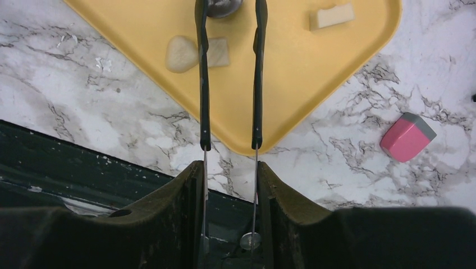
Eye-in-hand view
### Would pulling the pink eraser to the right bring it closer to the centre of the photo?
no

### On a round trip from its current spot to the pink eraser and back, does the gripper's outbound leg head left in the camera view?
no

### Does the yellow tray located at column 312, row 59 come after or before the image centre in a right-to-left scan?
before

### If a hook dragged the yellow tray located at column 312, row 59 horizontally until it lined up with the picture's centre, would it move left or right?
left

